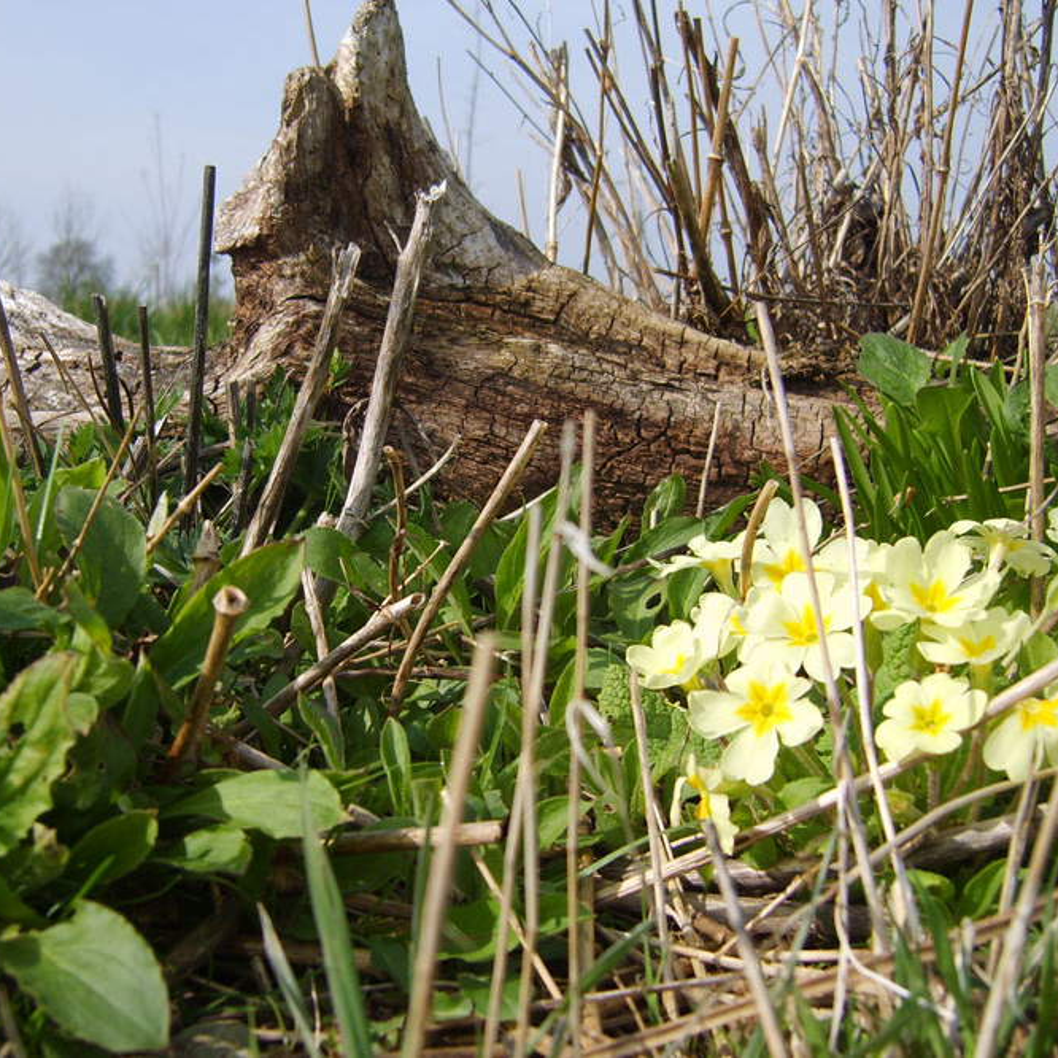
Which is the closer of the two, the yellow primrose flower at (755, 718) or point (334, 547)?
=> The yellow primrose flower at (755, 718)
the depth at the primrose flower cluster?
=> ~39.5 centimetres
how far apart point (949, 825) and the primrose flower cluster at (898, 586)
=> ~6.8 centimetres
How far is it from point (334, 547) over to the yellow primrose flower at (755, 718)?
=> ~17.0 centimetres
Report the depth value at point (118, 580).
=> ~43.4 centimetres
From the camera, how far is point (918, 737)?
=> ~36.8 centimetres
Give me the depth of point (949, 825).
=> ~40.3 centimetres
